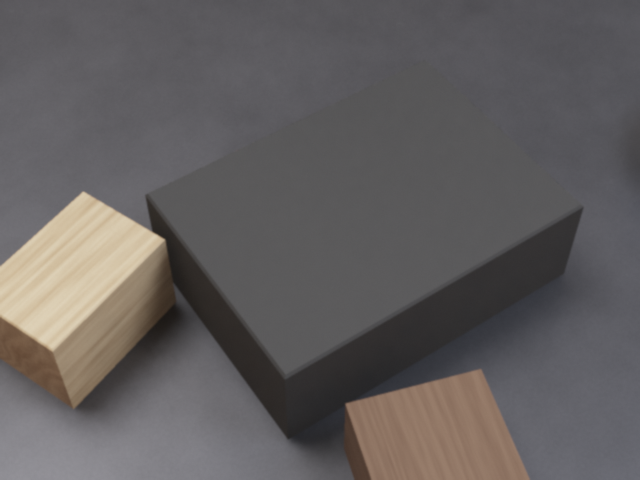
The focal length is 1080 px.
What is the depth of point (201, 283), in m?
0.324
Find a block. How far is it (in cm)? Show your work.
Location: (81, 297)
Opposite edges: (10, 365), (142, 227)
Size in pixels = sqrt((142 - 10)^2 + (365 - 227)^2) = 191 px
Physical size: about 6.0 cm
Distance = focal length * physical size / size in pixels = 1080 * 6.0 / 191 = 33.9 cm
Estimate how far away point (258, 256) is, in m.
0.318
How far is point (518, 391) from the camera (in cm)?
33.2
